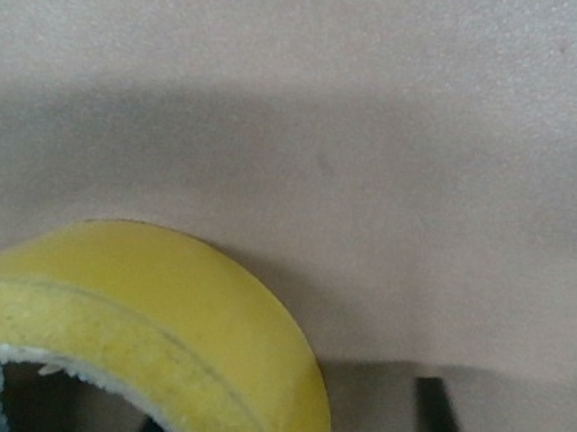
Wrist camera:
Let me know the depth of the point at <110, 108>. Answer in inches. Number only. 6.1
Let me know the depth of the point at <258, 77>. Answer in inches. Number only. 5.8
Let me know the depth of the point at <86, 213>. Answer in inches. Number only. 6.4
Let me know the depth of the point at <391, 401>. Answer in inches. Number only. 6.3
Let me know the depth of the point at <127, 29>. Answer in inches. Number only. 5.9
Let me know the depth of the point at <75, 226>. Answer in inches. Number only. 6.1
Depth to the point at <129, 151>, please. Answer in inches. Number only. 6.2
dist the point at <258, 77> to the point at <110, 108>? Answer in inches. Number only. 1.5
